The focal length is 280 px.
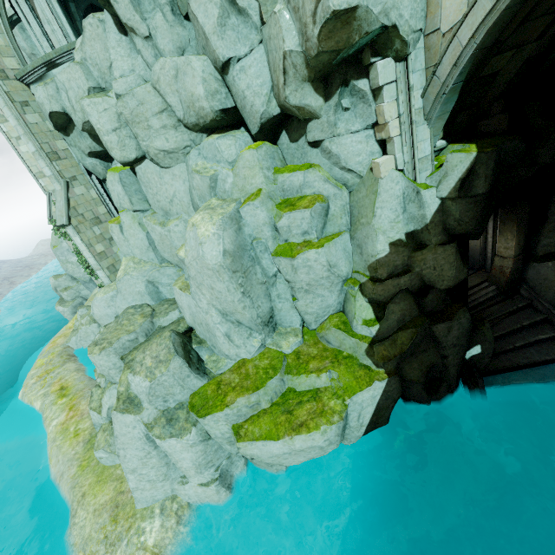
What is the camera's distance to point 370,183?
8086 millimetres

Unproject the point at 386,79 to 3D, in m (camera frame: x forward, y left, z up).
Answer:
(6.61, -2.59, 4.72)

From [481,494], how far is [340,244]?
27.0 feet

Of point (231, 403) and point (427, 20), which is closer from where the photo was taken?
point (427, 20)

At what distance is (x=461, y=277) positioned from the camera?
8766mm

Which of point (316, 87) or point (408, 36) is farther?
point (316, 87)

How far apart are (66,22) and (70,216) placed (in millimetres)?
9385

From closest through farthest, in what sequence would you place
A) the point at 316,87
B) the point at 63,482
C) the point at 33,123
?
the point at 316,87 → the point at 63,482 → the point at 33,123

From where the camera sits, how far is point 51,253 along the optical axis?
68250 millimetres

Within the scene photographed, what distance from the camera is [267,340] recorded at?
1011 centimetres

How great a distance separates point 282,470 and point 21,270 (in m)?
68.9

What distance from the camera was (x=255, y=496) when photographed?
965 centimetres

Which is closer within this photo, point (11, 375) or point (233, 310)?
point (233, 310)

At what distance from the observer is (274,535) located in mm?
8562

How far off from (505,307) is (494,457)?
553cm

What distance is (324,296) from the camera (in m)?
9.70

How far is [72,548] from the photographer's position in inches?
375

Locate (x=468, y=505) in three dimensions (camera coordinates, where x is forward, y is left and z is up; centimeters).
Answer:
(768, -529, -630)

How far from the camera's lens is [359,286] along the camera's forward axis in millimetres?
9094

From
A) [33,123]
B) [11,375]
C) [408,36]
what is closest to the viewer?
[408,36]

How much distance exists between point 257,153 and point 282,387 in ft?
25.5

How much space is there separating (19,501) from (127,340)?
31.8 ft

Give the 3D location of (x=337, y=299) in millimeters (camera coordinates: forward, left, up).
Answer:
(9844, -2138, -784)
